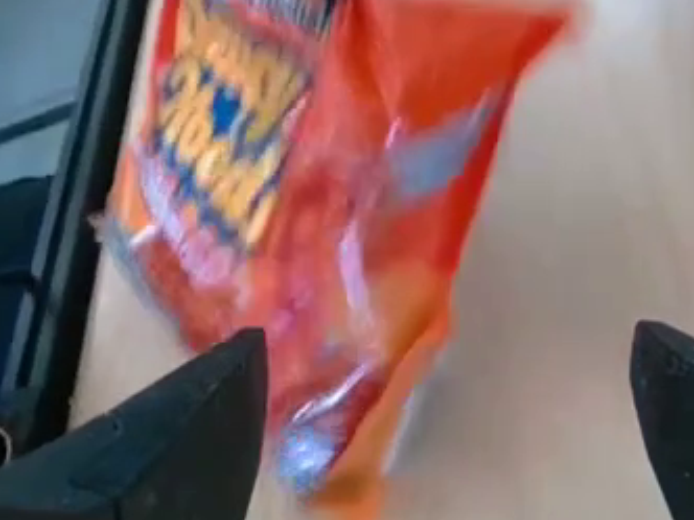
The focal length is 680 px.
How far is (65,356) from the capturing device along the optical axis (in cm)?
23.3

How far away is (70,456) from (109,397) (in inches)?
6.35

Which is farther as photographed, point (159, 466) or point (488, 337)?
point (488, 337)

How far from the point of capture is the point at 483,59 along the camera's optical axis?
4.69 inches

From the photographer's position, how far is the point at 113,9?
0.34 m

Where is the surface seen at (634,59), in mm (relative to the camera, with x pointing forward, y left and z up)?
(202, -88, 61)

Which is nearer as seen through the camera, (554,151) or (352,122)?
(352,122)

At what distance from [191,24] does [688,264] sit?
13.9cm

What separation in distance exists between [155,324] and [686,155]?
16.9 centimetres

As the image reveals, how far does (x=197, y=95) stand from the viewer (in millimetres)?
173

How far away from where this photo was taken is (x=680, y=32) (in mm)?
200

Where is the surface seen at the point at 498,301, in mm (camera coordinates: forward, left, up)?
(179, -41, -11)

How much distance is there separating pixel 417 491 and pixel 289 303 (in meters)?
0.06

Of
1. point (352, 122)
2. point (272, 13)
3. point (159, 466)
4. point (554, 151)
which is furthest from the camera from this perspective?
point (554, 151)

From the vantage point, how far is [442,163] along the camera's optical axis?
0.410 feet

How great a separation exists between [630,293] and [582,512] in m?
0.05

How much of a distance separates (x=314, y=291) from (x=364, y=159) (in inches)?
1.19

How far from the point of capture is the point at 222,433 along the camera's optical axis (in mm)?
82

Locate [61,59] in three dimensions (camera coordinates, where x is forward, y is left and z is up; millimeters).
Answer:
(1724, 716, 506)

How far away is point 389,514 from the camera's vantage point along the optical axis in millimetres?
163

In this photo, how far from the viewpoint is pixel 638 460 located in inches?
5.76

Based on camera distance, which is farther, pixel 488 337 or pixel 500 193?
pixel 500 193

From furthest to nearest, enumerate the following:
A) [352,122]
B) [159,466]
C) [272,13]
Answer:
[272,13] > [352,122] > [159,466]
